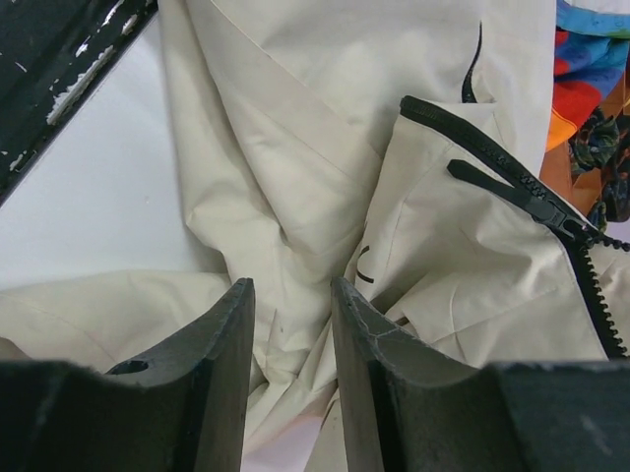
What's the depth to the spot at (472, 248)?
8.1 inches.
How far does the spot at (604, 342) lie from the point of view of this shot?
7.0 inches.
Is the spot at (512, 270) at less than 3.2 inches from the camera?
No.
What's the camera depth reading for the spot at (39, 107)?
7.2 inches.
What depth would a depth sensor at the camera report for the spot at (312, 152)?
9.8 inches.
